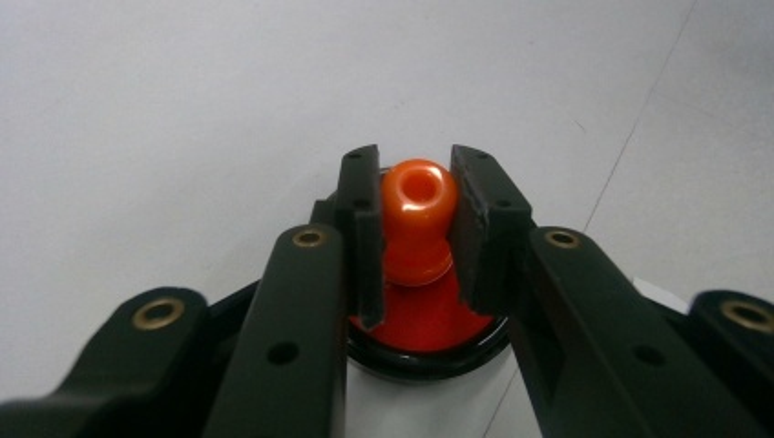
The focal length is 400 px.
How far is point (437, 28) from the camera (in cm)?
19.7
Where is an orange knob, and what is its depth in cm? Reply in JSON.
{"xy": [417, 183], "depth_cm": 10.1}
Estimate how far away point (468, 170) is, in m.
0.09
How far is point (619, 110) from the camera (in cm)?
17.4
